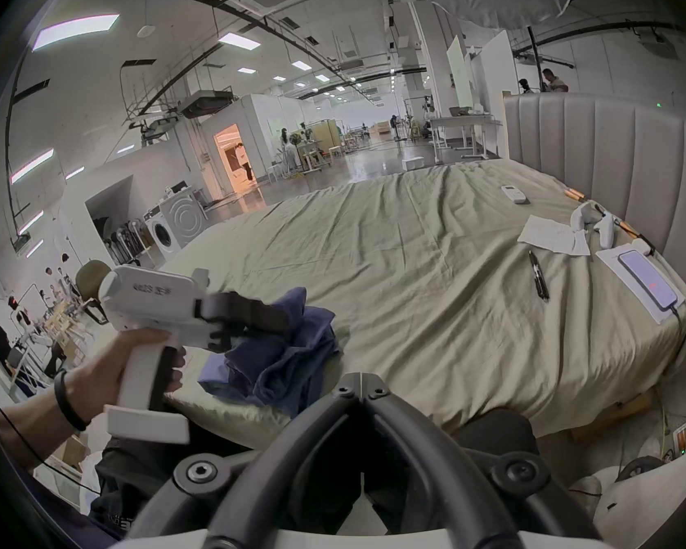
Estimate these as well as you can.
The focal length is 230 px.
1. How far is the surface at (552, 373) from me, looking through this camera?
about 18.2 centimeters
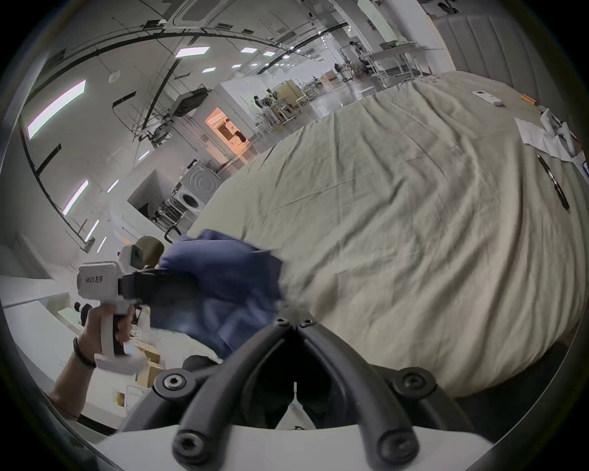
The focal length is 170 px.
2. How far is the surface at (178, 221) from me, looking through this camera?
about 592.8 centimeters
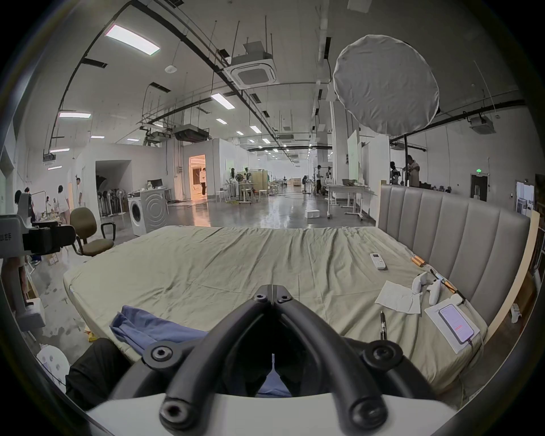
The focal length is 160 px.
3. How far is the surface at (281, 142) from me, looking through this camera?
about 763.3 centimeters
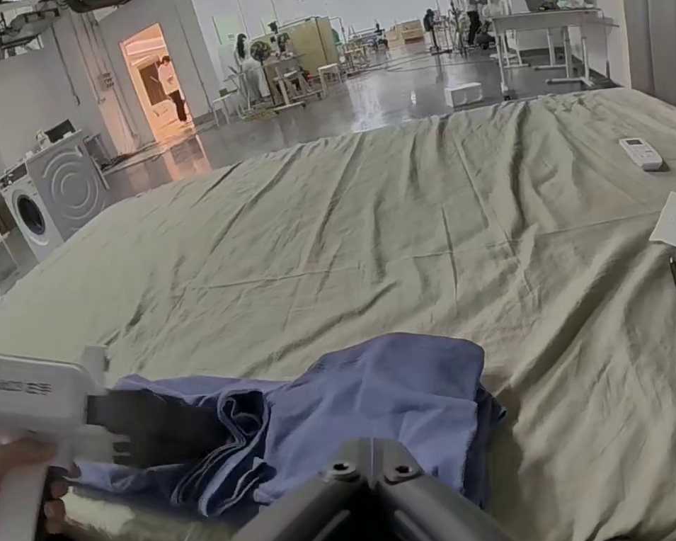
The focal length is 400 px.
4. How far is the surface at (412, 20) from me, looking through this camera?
about 639.8 centimeters
